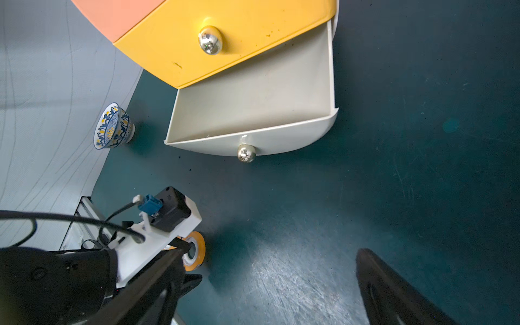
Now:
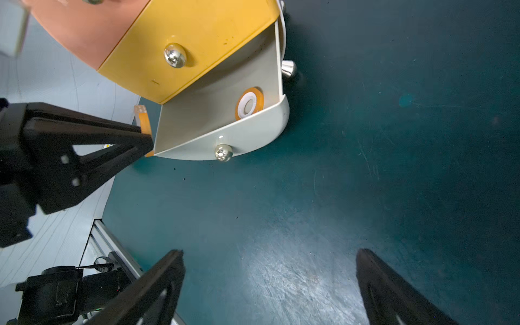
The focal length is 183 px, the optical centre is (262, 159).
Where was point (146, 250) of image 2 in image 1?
hidden
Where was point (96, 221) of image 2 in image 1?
[83, 198]
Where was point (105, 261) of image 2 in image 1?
[93, 244]
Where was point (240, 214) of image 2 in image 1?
[254, 217]
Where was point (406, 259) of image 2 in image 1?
[437, 291]
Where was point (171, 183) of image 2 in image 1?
[175, 171]
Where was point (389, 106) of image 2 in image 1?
[431, 129]
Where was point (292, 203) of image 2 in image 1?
[314, 215]
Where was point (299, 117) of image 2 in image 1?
hidden
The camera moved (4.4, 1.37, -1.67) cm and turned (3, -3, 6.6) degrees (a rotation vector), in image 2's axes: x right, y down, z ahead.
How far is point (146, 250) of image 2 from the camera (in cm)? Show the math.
In image 1: hidden, so can't triangulate
Estimated depth ~ 38.1 cm
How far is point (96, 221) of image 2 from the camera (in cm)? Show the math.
In image 1: (83, 198)
Lens distortion: small
With the camera's turn undone = (83, 198) rotated by (-3, 3, -6.6) degrees = (104, 225)
Shift in x = 104 - 96 = 8 px, too small to triangulate
Estimated depth ~ 57.8 cm
